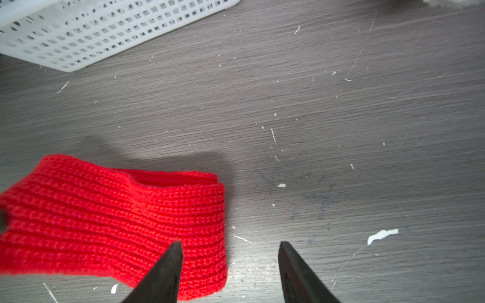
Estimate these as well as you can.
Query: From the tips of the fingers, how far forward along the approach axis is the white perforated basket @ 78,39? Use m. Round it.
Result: 0.15 m
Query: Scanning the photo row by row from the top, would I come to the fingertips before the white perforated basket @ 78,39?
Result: no
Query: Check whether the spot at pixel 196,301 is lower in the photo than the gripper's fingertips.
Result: yes
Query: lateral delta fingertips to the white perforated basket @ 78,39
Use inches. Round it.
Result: 7 in to the left
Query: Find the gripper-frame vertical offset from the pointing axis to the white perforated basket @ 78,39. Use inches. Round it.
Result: 4 in up
